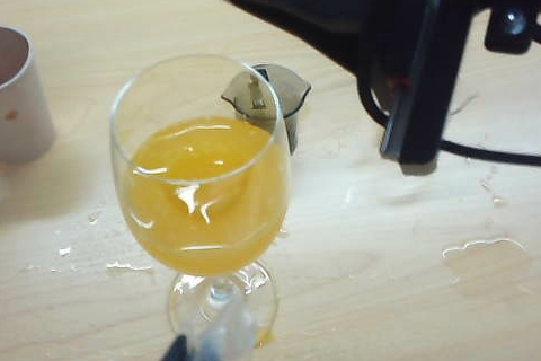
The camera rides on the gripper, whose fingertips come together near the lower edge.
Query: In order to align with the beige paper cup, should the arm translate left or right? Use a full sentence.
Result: In this image, the beige paper cup sits on the gripper's left.
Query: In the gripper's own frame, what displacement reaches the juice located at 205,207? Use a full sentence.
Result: It's 0.6 cm to the left, 3.9 cm down and 10.3 cm forward in the gripper's frame.
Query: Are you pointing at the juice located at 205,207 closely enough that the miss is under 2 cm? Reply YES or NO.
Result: NO.
